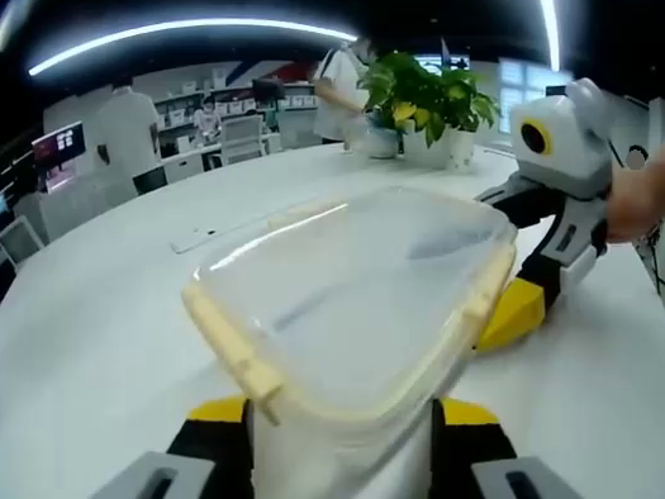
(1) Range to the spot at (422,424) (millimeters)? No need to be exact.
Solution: 105
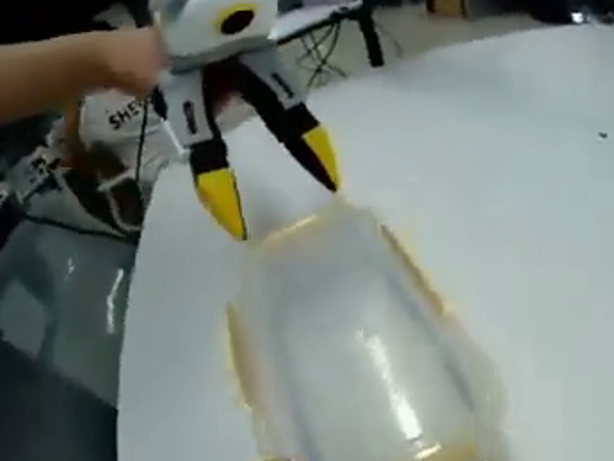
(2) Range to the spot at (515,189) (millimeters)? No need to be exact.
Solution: 310
